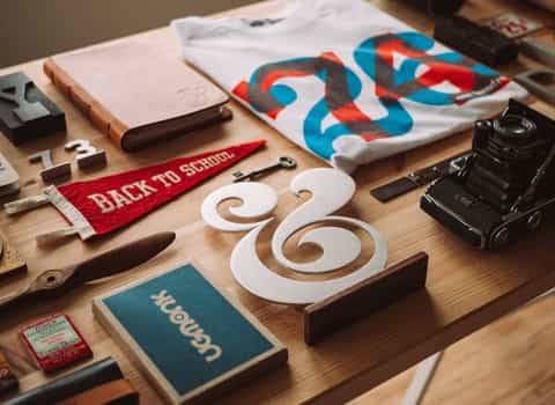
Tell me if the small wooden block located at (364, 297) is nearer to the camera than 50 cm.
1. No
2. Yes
1
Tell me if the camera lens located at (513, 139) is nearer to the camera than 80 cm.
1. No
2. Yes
1
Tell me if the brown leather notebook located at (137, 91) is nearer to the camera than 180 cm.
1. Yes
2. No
1
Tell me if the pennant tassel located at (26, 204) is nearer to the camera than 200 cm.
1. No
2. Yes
2
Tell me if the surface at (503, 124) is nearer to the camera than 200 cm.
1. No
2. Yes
2
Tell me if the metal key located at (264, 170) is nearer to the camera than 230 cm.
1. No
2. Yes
2
